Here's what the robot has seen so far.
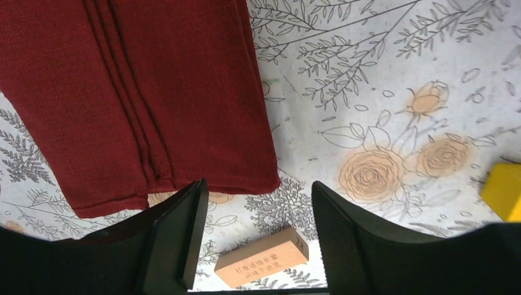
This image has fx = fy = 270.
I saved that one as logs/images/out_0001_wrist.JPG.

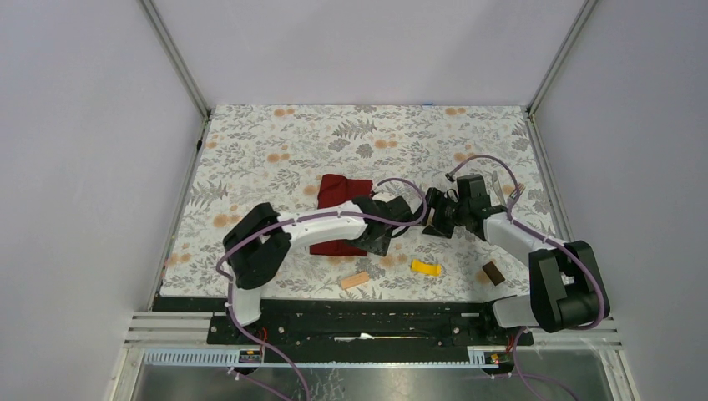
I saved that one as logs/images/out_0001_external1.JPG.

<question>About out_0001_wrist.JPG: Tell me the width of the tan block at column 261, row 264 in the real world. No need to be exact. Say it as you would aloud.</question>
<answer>One inch</answer>
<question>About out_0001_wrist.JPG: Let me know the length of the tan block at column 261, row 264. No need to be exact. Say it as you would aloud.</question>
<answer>Three inches</answer>
